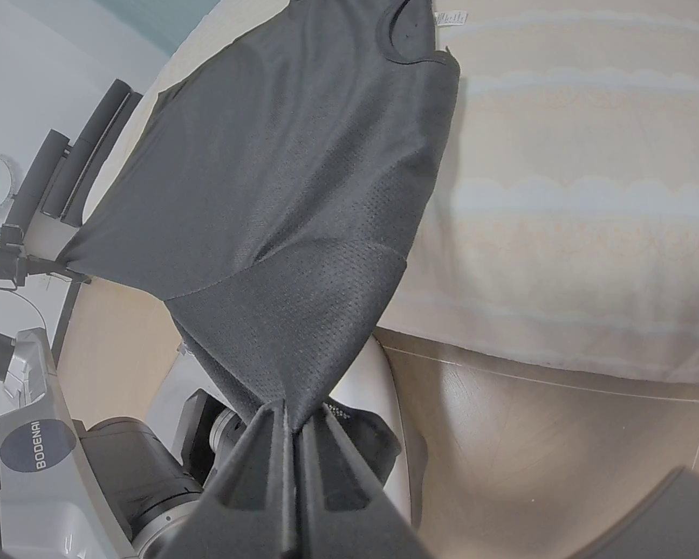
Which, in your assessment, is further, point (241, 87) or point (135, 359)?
point (135, 359)

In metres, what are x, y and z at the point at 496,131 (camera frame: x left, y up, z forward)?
(-0.083, 0.077, 0.136)

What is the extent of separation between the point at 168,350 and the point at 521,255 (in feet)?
3.570

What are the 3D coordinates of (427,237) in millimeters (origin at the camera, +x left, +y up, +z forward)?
(-43, 22, 153)

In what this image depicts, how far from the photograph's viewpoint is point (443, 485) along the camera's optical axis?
45.4 centimetres

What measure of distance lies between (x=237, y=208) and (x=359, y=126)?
11.1cm

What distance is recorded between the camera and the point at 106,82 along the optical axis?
4.251 ft

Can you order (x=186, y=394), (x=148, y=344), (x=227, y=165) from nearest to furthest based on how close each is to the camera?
(x=227, y=165)
(x=186, y=394)
(x=148, y=344)

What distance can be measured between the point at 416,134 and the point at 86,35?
2.722m

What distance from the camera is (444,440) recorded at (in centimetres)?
46.0

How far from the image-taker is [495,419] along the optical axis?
453 millimetres

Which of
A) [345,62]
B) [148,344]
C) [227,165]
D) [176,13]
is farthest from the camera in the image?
[176,13]

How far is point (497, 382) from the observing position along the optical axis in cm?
48.4

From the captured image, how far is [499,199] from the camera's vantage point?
13.1 centimetres

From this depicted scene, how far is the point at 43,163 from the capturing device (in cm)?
106.3

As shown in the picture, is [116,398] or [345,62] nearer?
[345,62]

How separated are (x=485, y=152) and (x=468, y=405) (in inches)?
18.55

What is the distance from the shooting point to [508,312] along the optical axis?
0.547 ft

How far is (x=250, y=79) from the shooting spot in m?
0.265

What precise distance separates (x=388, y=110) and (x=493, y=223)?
87mm

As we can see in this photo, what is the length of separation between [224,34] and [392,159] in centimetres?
65.1

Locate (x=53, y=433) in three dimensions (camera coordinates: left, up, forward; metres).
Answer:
(0.261, -0.154, 0.148)
